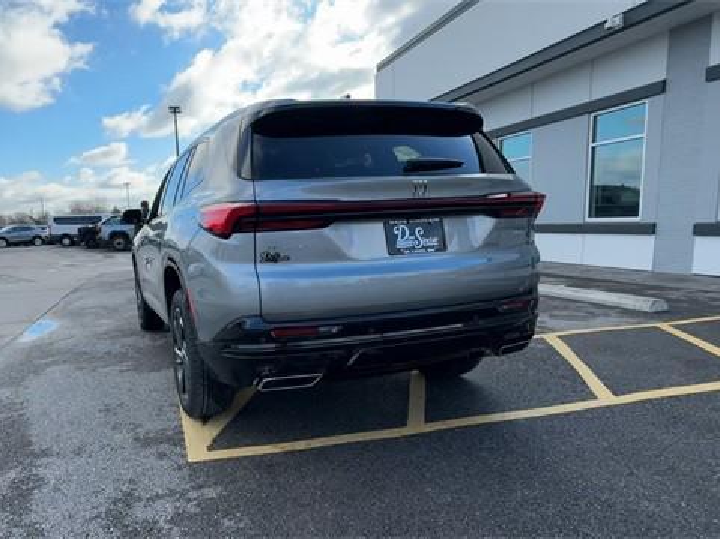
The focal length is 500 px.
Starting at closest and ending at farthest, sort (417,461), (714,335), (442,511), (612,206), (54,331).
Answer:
1. (442,511)
2. (417,461)
3. (714,335)
4. (54,331)
5. (612,206)

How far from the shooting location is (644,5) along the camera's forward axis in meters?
8.69

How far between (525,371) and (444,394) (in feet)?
2.81

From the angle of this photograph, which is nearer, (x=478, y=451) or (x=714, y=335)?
(x=478, y=451)

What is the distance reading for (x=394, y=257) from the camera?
8.02 ft

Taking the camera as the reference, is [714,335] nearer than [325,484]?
No

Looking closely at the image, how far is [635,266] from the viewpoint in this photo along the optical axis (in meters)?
10.3

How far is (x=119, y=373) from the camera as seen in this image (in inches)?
173

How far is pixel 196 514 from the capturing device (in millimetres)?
2302

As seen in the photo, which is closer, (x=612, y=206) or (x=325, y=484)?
(x=325, y=484)

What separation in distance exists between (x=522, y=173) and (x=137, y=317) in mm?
10360

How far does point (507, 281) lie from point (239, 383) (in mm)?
1487

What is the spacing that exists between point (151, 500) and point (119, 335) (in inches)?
154

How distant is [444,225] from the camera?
101 inches

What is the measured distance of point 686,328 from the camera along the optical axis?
545 cm

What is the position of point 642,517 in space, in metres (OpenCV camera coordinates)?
(1.24, 1.10, 2.28)

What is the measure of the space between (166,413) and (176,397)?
333mm

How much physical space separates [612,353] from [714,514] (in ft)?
8.10

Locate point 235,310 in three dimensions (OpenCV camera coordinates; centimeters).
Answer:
(-59, 19, 232)

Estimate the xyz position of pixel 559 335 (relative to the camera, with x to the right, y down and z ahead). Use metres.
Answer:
(2.05, 0.68, 5.29)

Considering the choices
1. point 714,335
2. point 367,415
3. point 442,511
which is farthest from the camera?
point 714,335

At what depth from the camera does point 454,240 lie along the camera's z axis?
8.51 feet

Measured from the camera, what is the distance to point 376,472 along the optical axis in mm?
2670
